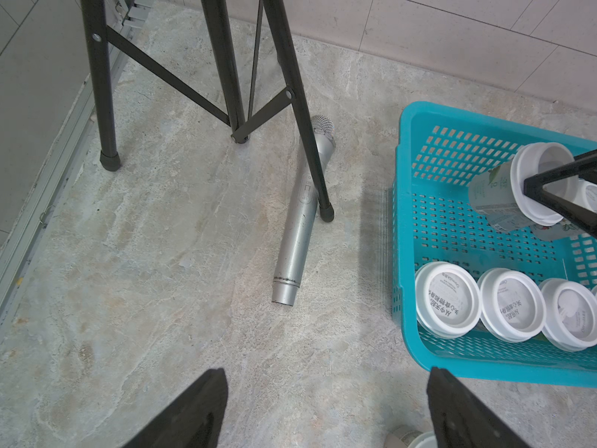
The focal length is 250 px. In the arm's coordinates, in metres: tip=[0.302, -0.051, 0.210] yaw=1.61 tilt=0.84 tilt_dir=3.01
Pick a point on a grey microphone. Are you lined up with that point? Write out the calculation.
Grey microphone: at (302, 202)
Going straight down, the gripper lands at: (295, 346)
Error right in the picture ≈ -0.001 m
Error up in the picture ≈ 0.148 m
Picture right, in the arm's axes = (cos(yaw), sin(yaw)) = (cos(1.61), sin(1.61)) = (-0.039, 0.999)
Picture up, in the arm's axes = (-sin(yaw), cos(yaw)) = (-0.999, -0.039)
Move = error right · picture right + error up · picture up = -0.001 · (-0.039, 0.999) + 0.148 · (-0.999, -0.039) = (-0.148, -0.007) m
Goal = tip + move = (0.302, -0.051) + (-0.148, -0.007) = (0.154, -0.058) m
Distance to move = √((-0.148)² + (-0.007)²) = 0.148 m
Lined up (within 0.02 m)? 0.148 ≥ 0.02, so no
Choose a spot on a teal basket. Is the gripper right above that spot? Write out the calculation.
Teal basket: at (454, 143)
Going straight down, the gripper lands at: (295, 346)
Error right in the picture ≈ 0.180 m
Error up in the picture ≈ 0.218 m
Picture right, in the arm's axes = (cos(yaw), sin(yaw)) = (cos(1.61), sin(1.61)) = (-0.039, 0.999)
Picture up, in the arm's axes = (-sin(yaw), cos(yaw)) = (-0.999, -0.039)
Move = error right · picture right + error up · picture up = 0.180 · (-0.039, 0.999) + 0.218 · (-0.999, -0.039) = (-0.225, 0.171) m
Goal = tip + move = (0.302, -0.051) + (-0.225, 0.171) = (0.077, 0.120) m
Distance to move = √((-0.225)² + 0.171²) = 0.283 m
Lined up (within 0.02 m)? 0.283 ≥ 0.02, so no
